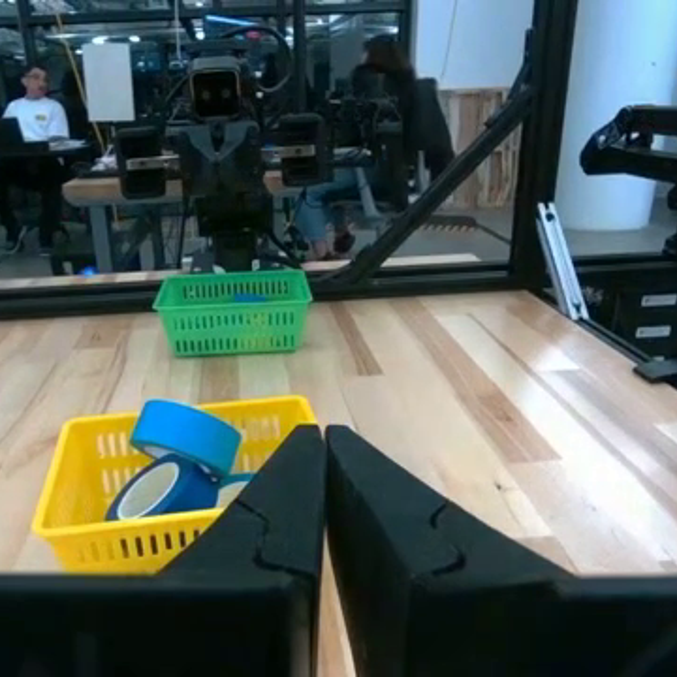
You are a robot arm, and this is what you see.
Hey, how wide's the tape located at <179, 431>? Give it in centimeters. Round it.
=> 3 centimetres
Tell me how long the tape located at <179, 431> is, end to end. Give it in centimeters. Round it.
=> 6 centimetres
